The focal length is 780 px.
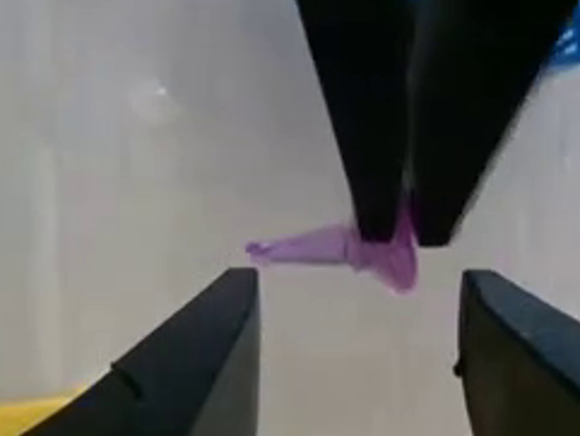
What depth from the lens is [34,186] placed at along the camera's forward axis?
1.131ft

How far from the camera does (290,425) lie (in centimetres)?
32.8

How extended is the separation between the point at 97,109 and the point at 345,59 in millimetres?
285

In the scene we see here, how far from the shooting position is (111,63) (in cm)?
35.8

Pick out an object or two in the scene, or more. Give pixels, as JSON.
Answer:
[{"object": "purple trinket", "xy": [333, 249]}]

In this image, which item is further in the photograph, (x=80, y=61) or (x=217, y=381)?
(x=80, y=61)

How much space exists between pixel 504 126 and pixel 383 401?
10.12 inches

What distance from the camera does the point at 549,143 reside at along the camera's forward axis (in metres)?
0.36

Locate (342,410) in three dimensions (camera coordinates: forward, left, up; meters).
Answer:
(0.329, -0.022, -0.079)

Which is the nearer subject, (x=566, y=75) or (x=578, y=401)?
(x=578, y=401)

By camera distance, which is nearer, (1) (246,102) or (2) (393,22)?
(2) (393,22)

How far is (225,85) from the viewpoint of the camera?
35.7 cm

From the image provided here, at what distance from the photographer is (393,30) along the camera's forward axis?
0.271ft

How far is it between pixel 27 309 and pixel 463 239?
18.9cm

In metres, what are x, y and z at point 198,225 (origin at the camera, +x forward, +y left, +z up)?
(0.344, 0.040, -0.003)

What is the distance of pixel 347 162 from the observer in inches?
3.69

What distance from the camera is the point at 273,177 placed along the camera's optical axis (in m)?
0.35

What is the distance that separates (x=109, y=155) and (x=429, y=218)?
0.27 metres
